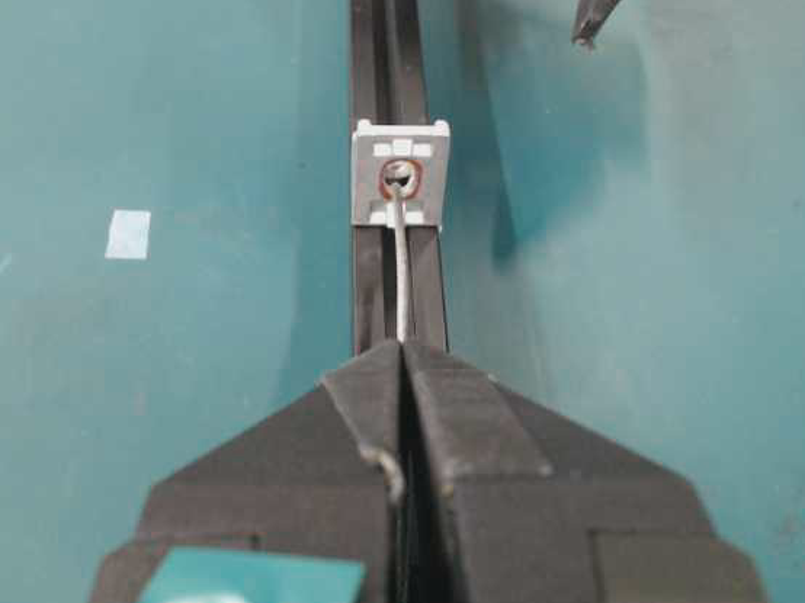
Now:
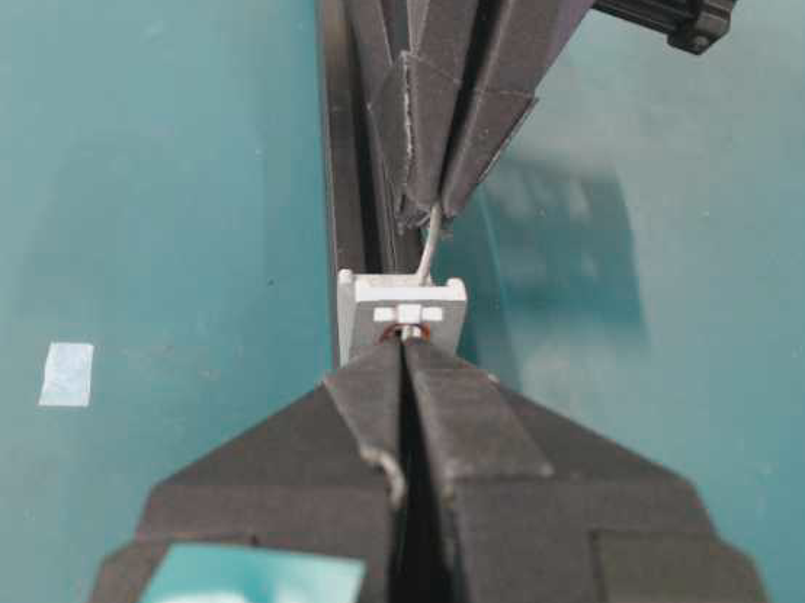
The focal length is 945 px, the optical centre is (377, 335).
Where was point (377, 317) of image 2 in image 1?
[376, 152]
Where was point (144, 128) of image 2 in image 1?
[196, 39]
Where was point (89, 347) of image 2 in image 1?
[147, 214]
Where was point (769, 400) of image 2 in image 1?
[746, 266]
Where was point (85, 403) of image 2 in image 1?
[143, 256]
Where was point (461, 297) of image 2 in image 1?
[445, 133]
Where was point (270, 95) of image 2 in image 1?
[308, 11]
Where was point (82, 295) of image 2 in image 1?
[141, 173]
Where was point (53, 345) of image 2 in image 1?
[116, 211]
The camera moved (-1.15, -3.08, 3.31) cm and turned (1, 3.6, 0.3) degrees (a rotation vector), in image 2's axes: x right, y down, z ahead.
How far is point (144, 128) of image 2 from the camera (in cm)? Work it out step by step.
Match in image 1: (196, 39)
Lens distortion: small
Without the rotation = (196, 39) rotated by (-1, -3.6, -0.3) degrees = (133, 54)
Shift in y = 54 − 128 = -74 px
Pixels from centre = 54 − 335 = -281 px
Depth = (focal length × move down − pixels from centre × move ahead) / shift = (945 × (-3.08) − (-281) × 3.31) / (-74) = (-2910.6 − (-930.11)) / (-74) = -1980.49 / (-74) = 26.8 cm
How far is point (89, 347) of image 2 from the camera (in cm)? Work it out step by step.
Match in image 1: (147, 214)
Lens distortion: small
Without the rotation = (147, 214) rotated by (-1, -3.6, -0.3) degrees = (83, 230)
Shift in y = 230 − 347 = -117 px
Pixels from centre = 230 − 335 = -105 px
Depth = (focal length × move down − pixels from centre × move ahead) / shift = (945 × (-3.08) − (-105) × 3.31) / (-117) = (-2910.6 − (-347.55)) / (-117) = -2563.05 / (-117) = 21.9 cm
